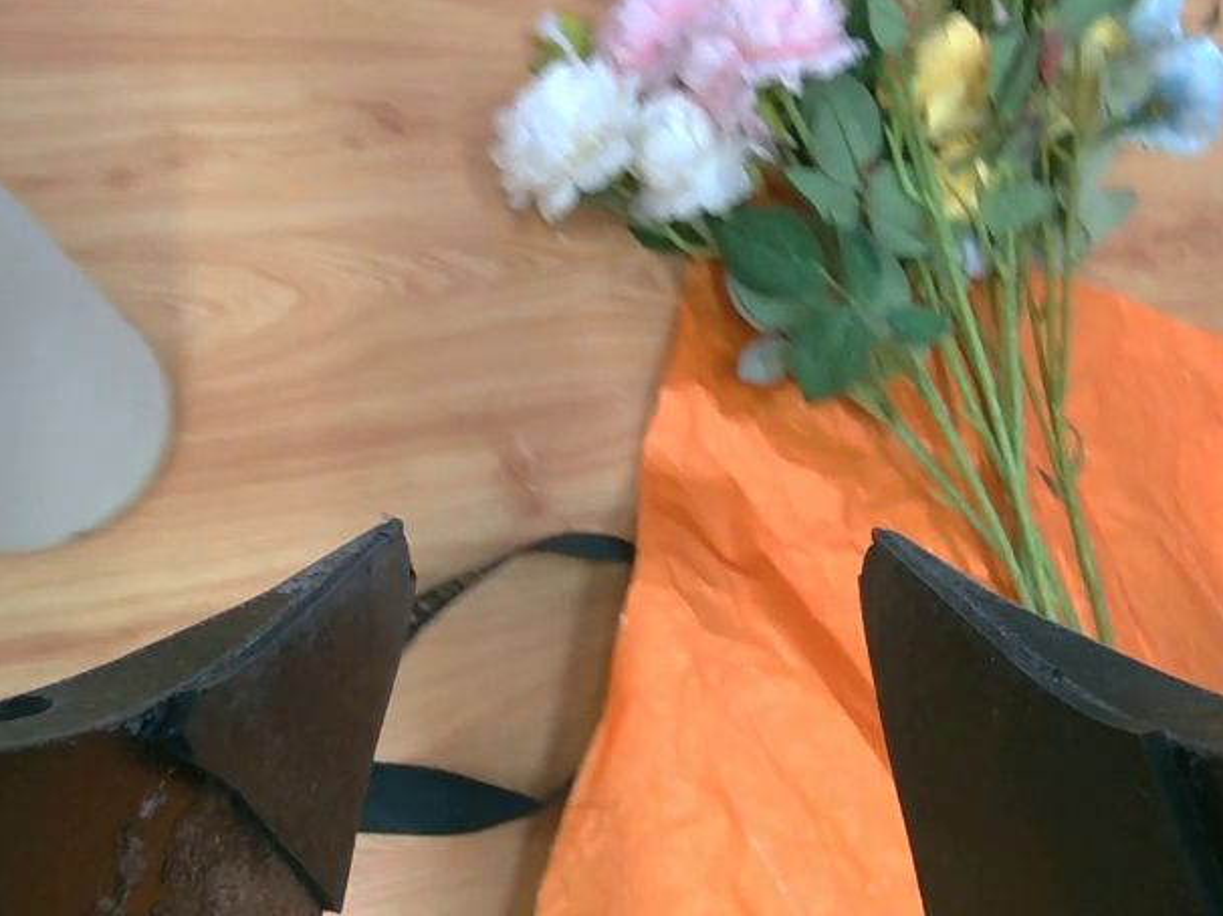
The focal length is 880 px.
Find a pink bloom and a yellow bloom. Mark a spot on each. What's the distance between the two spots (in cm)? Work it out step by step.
Pink bloom: pixel (666, 3), depth ~ 37.8 cm
Yellow bloom: pixel (951, 57), depth ~ 38.4 cm
Gap across the image ~ 12.8 cm
Depth gap = 38.4 - 37.8 = 0.6 cm
Distance = sqrt(gap across the image**2 + depth gap**2) = sqrt(12.8**2 + 0.6**2) = 12.8 cm
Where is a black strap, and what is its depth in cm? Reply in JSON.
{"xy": [422, 799], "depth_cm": 31.9}
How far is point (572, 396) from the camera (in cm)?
38.3
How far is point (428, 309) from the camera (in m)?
0.38
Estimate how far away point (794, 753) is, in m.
0.35
